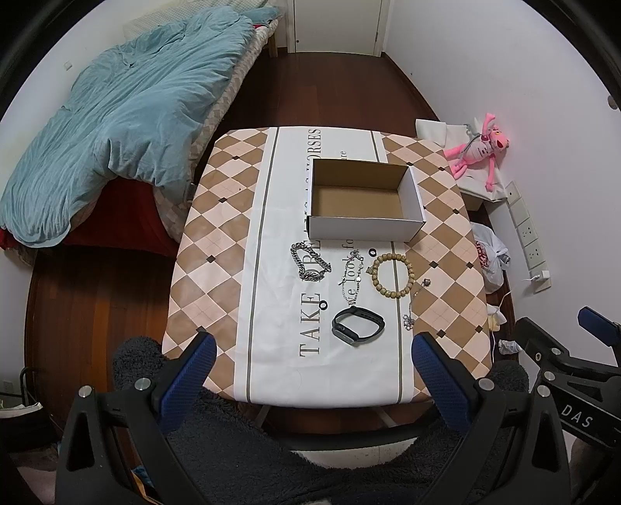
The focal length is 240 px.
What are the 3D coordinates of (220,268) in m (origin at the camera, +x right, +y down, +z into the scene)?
(-0.150, 0.007, 0.371)

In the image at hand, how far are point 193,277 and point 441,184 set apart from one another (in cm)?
52.8

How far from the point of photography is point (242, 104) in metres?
1.25

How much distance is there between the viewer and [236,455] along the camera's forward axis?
0.22 metres

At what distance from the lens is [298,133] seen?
49.5 centimetres

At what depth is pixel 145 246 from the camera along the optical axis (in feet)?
1.99

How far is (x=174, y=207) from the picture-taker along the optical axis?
478mm

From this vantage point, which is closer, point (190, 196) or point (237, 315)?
point (237, 315)

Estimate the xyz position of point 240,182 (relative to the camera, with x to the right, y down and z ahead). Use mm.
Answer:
(-142, -161, 437)

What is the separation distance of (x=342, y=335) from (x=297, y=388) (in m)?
0.10

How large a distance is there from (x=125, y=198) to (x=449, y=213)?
0.75m

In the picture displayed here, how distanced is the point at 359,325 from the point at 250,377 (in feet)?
0.58

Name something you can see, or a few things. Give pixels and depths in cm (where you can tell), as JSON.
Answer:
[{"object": "thin silver chain", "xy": [352, 278]}, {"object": "open white cardboard box", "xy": [365, 229], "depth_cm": 35.6}, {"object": "wooden bead bracelet", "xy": [393, 275]}, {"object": "black smartwatch", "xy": [358, 325], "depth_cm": 34.2}, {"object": "teal duvet", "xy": [117, 117]}, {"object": "chunky silver chain", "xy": [309, 263]}]

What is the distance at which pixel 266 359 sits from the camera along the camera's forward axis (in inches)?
12.65

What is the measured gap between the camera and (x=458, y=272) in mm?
373

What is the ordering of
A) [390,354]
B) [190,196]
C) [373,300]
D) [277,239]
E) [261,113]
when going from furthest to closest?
[261,113] > [190,196] > [277,239] > [373,300] > [390,354]

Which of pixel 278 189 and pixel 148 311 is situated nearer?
pixel 278 189

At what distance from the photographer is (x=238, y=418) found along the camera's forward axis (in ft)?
0.92
